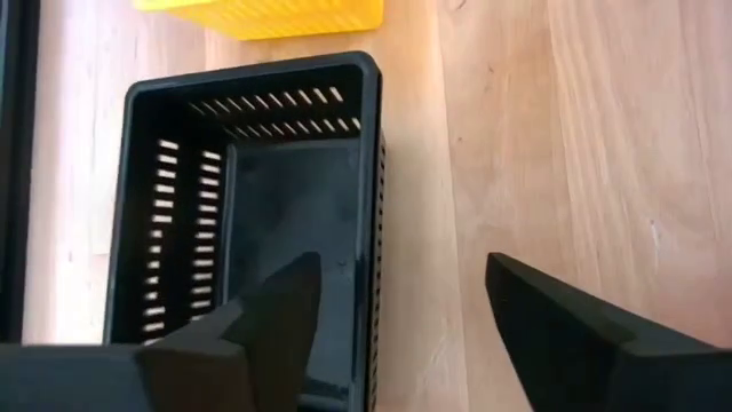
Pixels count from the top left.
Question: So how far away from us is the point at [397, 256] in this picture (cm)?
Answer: 17.7

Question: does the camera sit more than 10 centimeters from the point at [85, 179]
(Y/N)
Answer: Y.

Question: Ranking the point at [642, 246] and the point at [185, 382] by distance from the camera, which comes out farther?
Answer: point at [642, 246]

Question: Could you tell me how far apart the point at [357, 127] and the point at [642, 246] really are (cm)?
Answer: 12.9

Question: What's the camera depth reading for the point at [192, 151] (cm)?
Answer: 18.0

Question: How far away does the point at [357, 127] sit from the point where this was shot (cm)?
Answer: 17.4

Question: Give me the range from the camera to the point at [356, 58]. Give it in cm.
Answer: 12.9

